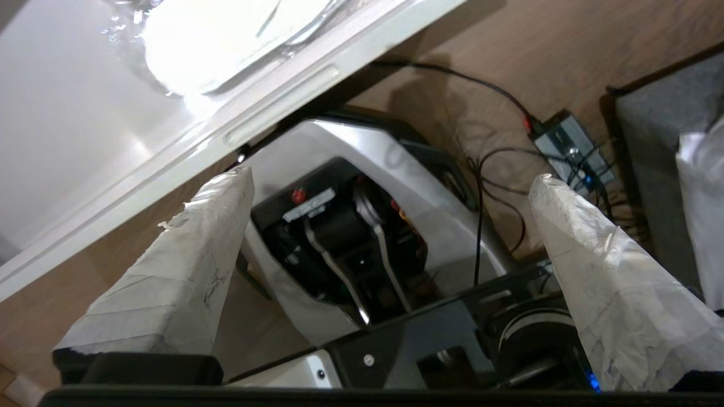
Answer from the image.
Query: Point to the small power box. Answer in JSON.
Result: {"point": [568, 143]}
